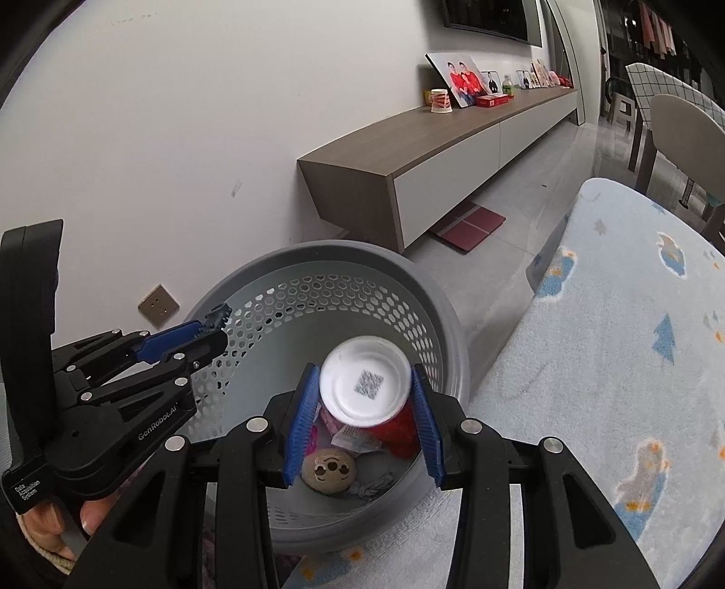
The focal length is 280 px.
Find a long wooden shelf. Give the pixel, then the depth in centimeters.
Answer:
[431, 135], 59.2 centimeters

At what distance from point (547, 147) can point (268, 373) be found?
2000 mm

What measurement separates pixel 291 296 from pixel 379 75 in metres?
0.806

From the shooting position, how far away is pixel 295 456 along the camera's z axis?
0.072m

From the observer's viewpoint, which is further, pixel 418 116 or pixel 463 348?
pixel 418 116

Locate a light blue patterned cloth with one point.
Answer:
(611, 362)

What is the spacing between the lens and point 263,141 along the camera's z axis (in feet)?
1.847

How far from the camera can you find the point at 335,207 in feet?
2.268

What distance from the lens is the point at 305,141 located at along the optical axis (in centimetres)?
63.4

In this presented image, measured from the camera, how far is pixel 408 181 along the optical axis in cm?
52.4

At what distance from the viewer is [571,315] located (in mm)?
179

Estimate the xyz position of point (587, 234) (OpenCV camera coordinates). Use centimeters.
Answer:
(24.5, -8.1, 22.4)

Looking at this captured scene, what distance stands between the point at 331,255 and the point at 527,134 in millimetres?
1178

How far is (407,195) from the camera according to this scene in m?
0.543

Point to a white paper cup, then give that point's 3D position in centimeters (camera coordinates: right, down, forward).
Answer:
[364,383], at (0.0, 3.3, 12.0)

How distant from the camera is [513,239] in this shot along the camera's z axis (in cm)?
84.7

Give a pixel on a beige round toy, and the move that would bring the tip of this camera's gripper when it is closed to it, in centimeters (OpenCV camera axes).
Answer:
[328, 469], offset (-4.9, 17.6, 19.6)

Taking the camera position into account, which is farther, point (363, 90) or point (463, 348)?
point (363, 90)

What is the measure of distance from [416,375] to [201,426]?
0.232 metres

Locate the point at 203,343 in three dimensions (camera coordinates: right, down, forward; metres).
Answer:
(-0.104, 0.022, 0.159)

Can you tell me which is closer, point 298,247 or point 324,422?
point 298,247
